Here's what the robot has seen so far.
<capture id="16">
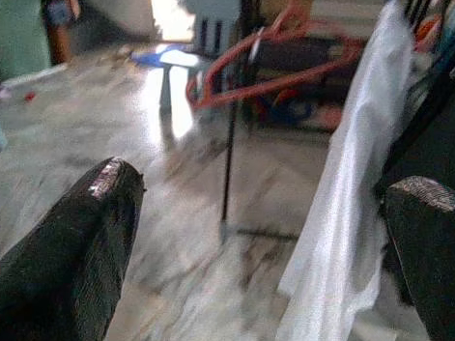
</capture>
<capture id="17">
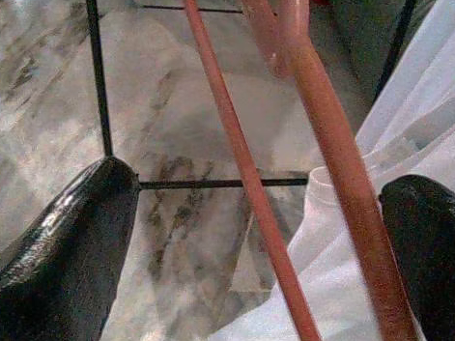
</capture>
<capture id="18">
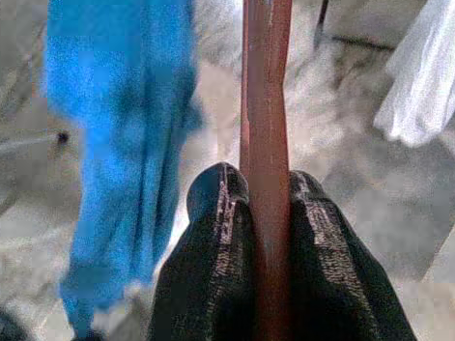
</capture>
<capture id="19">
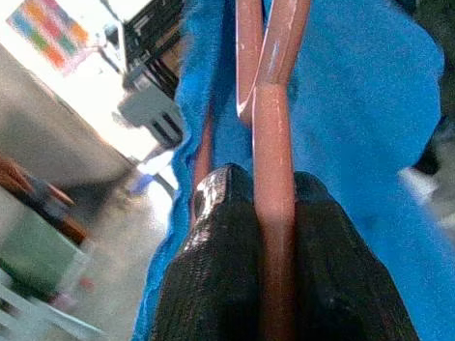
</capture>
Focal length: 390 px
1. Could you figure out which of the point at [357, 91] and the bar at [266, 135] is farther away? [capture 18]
The point at [357, 91]
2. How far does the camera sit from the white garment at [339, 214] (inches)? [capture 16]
About 22.1 inches
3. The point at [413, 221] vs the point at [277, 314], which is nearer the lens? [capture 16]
The point at [413, 221]
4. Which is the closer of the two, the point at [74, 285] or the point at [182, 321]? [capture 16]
The point at [74, 285]
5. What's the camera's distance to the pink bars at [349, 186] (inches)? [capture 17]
About 3.6 inches
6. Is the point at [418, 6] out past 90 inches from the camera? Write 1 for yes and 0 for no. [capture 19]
0
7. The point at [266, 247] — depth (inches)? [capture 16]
About 46.5 inches
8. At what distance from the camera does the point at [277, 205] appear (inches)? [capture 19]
About 2.9 inches
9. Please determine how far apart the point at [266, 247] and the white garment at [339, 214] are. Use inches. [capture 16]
About 25.4 inches
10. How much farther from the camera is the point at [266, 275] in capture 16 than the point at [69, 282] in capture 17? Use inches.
40.3 inches
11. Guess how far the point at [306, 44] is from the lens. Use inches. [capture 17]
About 4.2 inches
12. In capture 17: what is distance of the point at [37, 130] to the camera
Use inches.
About 35.5 inches
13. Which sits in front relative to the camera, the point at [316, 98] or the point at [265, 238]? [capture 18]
The point at [265, 238]
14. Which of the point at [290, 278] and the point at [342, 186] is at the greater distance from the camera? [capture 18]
The point at [342, 186]
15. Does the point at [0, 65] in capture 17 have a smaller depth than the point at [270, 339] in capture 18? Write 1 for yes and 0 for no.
0
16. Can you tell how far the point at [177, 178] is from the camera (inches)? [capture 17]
About 34.7 inches
